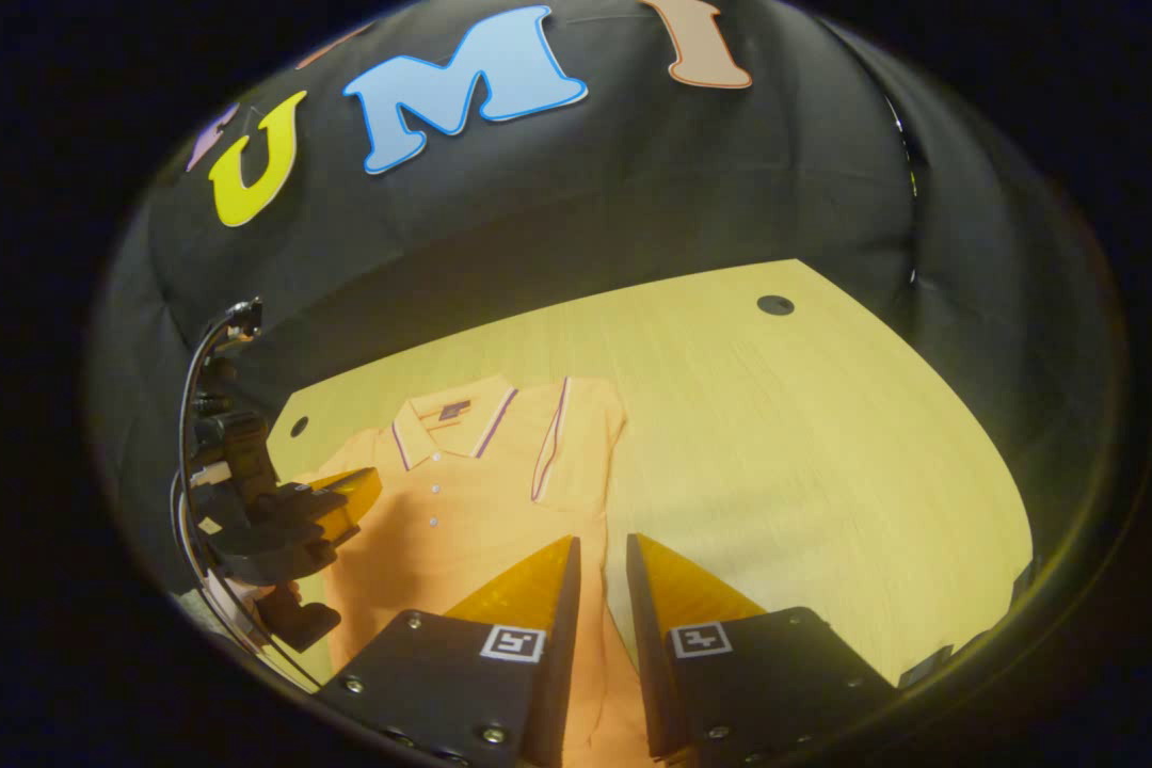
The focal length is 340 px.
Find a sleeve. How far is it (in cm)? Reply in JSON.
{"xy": [570, 470], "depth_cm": 31.3}
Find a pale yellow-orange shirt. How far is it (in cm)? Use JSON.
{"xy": [489, 454], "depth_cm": 35.9}
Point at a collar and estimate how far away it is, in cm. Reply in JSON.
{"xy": [489, 393], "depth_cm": 43.9}
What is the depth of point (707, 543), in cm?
24.0
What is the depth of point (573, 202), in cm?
47.0
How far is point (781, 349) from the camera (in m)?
0.396
